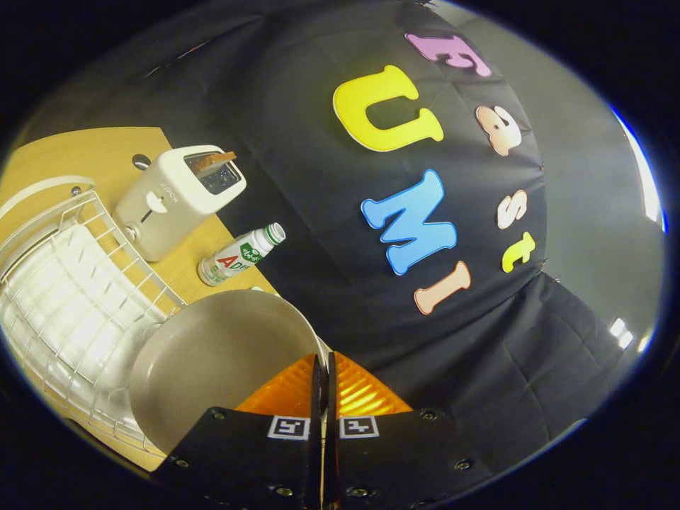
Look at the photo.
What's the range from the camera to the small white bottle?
About 36.0 centimeters

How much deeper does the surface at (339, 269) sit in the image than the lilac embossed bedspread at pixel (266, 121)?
Not found

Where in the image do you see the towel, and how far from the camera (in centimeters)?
No towel visible

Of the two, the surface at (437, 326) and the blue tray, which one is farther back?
No blue tray in view

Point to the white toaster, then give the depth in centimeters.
(174, 198), 22.0 centimeters

